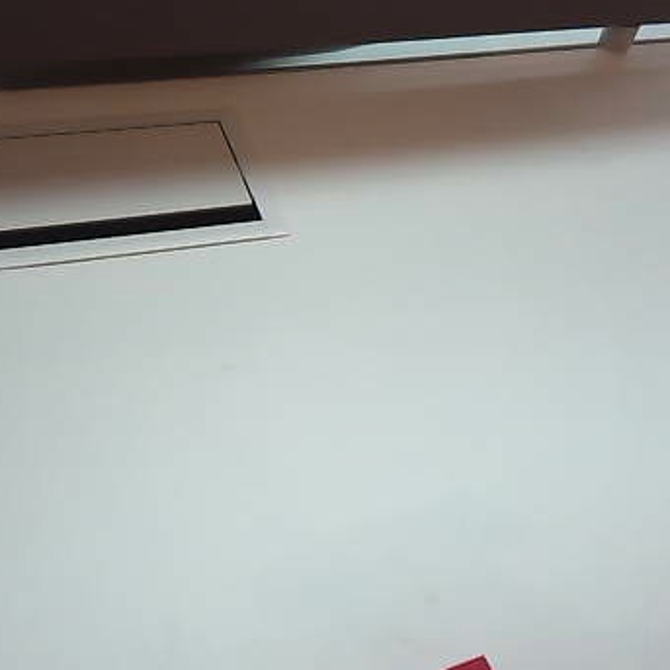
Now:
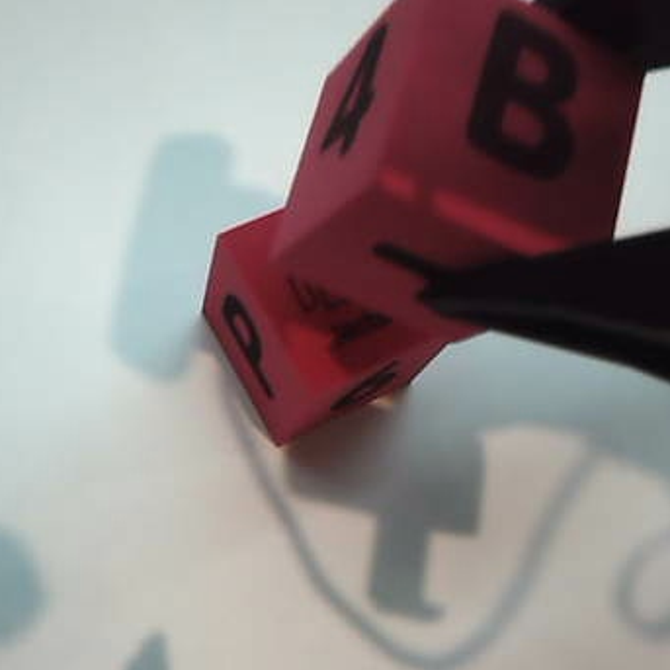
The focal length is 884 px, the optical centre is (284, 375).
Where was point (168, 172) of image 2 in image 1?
[302, 623]
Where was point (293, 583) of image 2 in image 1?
out of view
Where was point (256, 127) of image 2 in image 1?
[377, 585]
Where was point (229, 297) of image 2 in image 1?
out of view
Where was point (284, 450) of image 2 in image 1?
out of view
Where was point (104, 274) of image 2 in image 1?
out of view
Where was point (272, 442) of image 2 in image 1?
out of view
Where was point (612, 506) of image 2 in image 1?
out of view
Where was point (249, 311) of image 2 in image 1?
out of view
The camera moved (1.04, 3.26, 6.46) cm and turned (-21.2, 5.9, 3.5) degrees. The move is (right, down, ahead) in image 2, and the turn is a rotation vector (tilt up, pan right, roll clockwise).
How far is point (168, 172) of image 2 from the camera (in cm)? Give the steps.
In image 1: (302, 623)
Lens distortion: small
With the camera's turn undone = (302, 623) rotated by (21.2, -5.9, -3.5) degrees = (215, 291)
Disparity in y = 291 - 172 = 119 px
Pixels from centre = 291 - 375 = -84 px
Depth = (focal length * move down - pixels from centre * move ahead) / disparity = (884 * 3.26 - (-84) * 6.46) / 119 = (2881.84 - (-542.64)) / 119 = 3424.48 / 119 = 28.8 cm
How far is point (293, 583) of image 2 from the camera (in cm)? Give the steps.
In image 1: out of view, so can't triangulate
Depth by eye ≈ 25.5 cm
